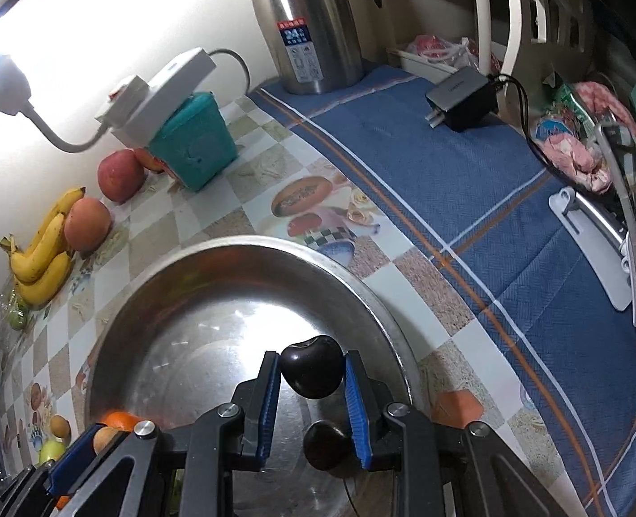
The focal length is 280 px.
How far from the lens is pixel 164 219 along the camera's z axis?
0.262m

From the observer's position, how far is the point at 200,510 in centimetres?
3.5

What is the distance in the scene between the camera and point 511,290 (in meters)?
0.145

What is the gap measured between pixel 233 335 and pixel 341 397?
8.3 cm

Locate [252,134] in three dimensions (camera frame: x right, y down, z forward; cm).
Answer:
(-7.8, -15.4, 30.7)

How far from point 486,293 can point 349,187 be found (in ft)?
0.432

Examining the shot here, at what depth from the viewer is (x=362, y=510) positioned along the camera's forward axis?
94 millimetres

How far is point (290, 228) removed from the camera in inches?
8.25

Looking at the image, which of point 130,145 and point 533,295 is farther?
point 130,145

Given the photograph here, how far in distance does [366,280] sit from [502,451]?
0.131m

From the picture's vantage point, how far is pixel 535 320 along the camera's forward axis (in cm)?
13.1

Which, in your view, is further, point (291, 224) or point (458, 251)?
point (291, 224)

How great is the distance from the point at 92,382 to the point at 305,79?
417 mm

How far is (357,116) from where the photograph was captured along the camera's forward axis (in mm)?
277

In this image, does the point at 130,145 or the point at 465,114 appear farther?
the point at 465,114

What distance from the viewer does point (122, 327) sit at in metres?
0.170

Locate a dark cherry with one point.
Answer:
(312, 371)

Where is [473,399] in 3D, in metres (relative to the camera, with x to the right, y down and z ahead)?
(0.087, 0.075, 0.119)
